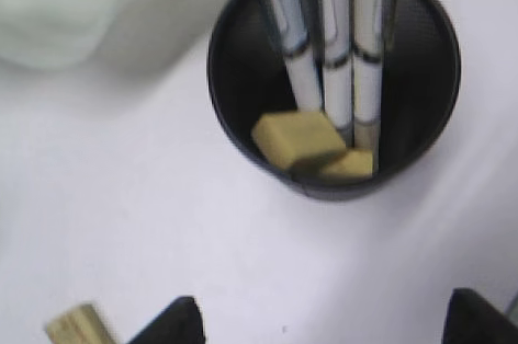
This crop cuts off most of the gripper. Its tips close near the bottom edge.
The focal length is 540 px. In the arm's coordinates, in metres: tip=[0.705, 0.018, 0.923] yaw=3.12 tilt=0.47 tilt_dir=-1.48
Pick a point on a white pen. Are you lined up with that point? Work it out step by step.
White pen: pixel (297, 50)
Spot straight below the gripper: (336, 285)
Offset right in the image ≈ -0.012 m
Offset up in the image ≈ 0.090 m
Image right, in the arm's axes = (cos(yaw), sin(yaw)) = (cos(3.12), sin(3.12)) = (-1.000, 0.022)
Image up, in the arm's axes = (-sin(yaw), cos(yaw)) = (-0.022, -1.000)
Move = offset right * image right + offset up * image up = -0.012 * (-1.000, 0.022) + 0.090 * (-0.022, -1.000) = (0.010, -0.090) m
Goal = tip + move = (0.705, 0.018) + (0.010, -0.090) = (0.715, -0.072) m
Distance to move = sqrt(0.010^2 + (-0.090)^2) = 0.091 m
Lined up (within 0.02 m)? 0.091 >= 0.02, so no
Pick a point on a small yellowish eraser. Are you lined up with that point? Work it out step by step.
Small yellowish eraser: pixel (80, 336)
Spot straight below the gripper: (336, 285)
Offset right in the image ≈ -0.121 m
Offset up in the image ≈ -0.023 m
Image right, in the arm's axes = (cos(yaw), sin(yaw)) = (cos(3.12), sin(3.12)) = (-1.000, 0.022)
Image up, in the arm's axes = (-sin(yaw), cos(yaw)) = (-0.022, -1.000)
Move = offset right * image right + offset up * image up = -0.121 * (-1.000, 0.022) + (-0.023) * (-0.022, -1.000) = (0.122, 0.020) m
Goal = tip + move = (0.705, 0.018) + (0.122, 0.020) = (0.827, 0.038) m
Distance to move = sqrt(0.122^2 + 0.020^2) = 0.124 m
Lined up (within 0.02 m)? 0.124 >= 0.02, so no
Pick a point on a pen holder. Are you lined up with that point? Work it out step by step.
Pen holder: pixel (248, 81)
Spot straight below the gripper: (336, 285)
Offset right in the image ≈ -0.031 m
Offset up in the image ≈ 0.080 m
Image right, in the arm's axes = (cos(yaw), sin(yaw)) = (cos(3.12), sin(3.12)) = (-1.000, 0.022)
Image up, in the arm's axes = (-sin(yaw), cos(yaw)) = (-0.022, -1.000)
Move = offset right * image right + offset up * image up = -0.031 * (-1.000, 0.022) + 0.080 * (-0.022, -1.000) = (0.029, -0.081) m
Goal = tip + move = (0.705, 0.018) + (0.029, -0.081) = (0.734, -0.063) m
Distance to move = sqrt(0.029^2 + (-0.081)^2) = 0.086 m
Lined up (within 0.02 m)? 0.086 >= 0.02, so no
